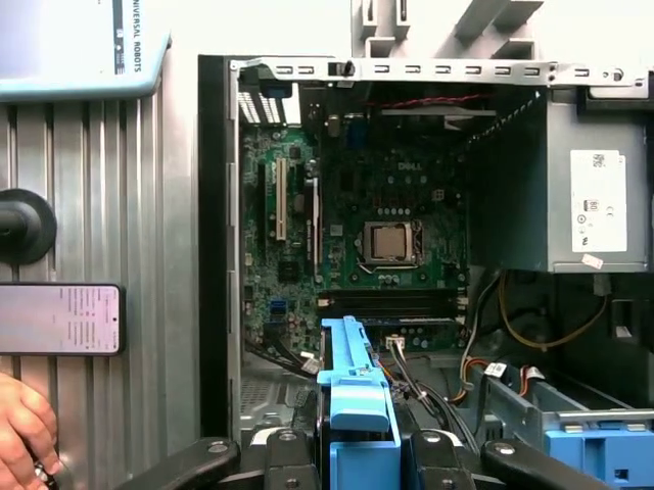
pixel (107,396) distance from viewpoint = 0.446 m
pixel (109,271) range from camera = 0.444 m
distance from camera to pixel (341,23) = 0.453 m
pixel (332,130) camera depth = 0.414 m
distance between pixel (332,130) and pixel (109,271) = 0.287 m
pixel (527,189) camera depth = 0.332 m
depth of pixel (525,233) = 0.336 m
pixel (322,287) camera distance = 0.437 m
